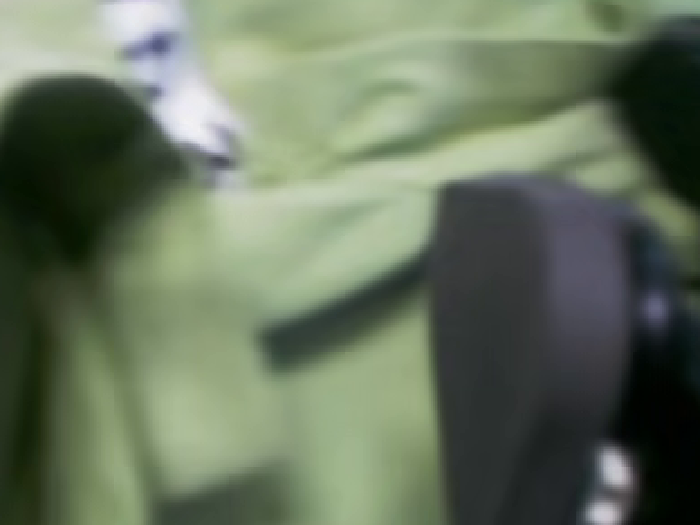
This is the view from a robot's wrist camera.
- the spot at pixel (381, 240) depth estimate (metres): 0.184
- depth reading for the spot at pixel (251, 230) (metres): 0.186
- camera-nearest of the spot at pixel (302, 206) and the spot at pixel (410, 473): spot at pixel (302, 206)
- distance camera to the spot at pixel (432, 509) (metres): 0.225
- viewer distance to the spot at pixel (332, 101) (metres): 0.195
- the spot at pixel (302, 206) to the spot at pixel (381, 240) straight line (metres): 0.016
